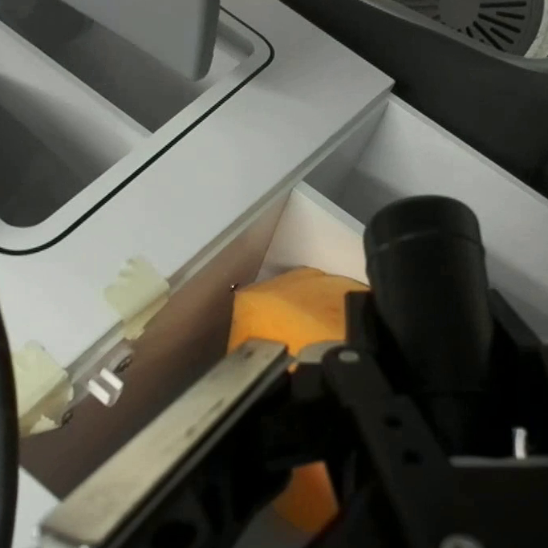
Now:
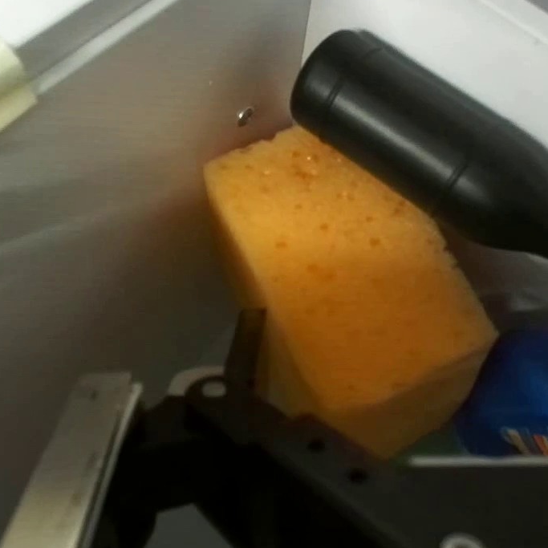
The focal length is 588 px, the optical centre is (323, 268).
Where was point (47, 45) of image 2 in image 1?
[176, 274]
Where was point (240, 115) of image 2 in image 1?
[232, 286]
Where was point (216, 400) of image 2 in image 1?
on the gripper
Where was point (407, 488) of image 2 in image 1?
on the gripper
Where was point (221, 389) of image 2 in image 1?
on the gripper
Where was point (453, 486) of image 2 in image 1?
on the gripper
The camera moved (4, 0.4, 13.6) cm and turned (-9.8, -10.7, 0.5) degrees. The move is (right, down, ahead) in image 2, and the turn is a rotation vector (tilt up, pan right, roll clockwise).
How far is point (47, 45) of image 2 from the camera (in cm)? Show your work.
In image 1: (176, 274)
Lens distortion: small
Corrected for the turn = (176, 274) rotated by (9.8, 10.7, -0.5) degrees = (287, 174)
Parallax in x = 287 - 47 = 240 px
Pixels from centre = 287 - 323 = -36 px
Depth = (focal length × move right - pixels from centre × move ahead) / parallax = (588 × 4 - (-36) × 13.6) / 240 = (2352 - (-489.6)) / 240 = 2841.6 / 240 = 11.8 cm
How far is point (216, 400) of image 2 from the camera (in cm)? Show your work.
In image 1: it moves with the camera, so can't triangulate
Depth by eye ≈ 11.1 cm
